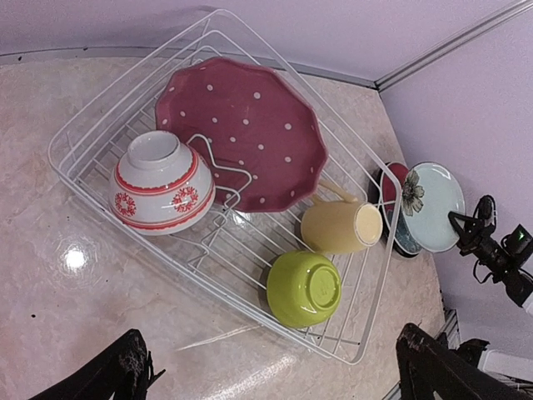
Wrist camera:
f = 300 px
Question: If this photo were flipped vertically, would the pale yellow cup appear on the right or left side of the gripper? Return JSON.
Answer: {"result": "right"}

Question: Would you need to add to the small red-white bowl at 161,185's x-coordinate to reach the centre's x? Return JSON.
Answer: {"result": "yes"}

Question: Which side of the small red-white bowl at 161,185 would you tap to send it away from the middle of the picture, right or left? Return JSON.
Answer: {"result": "right"}

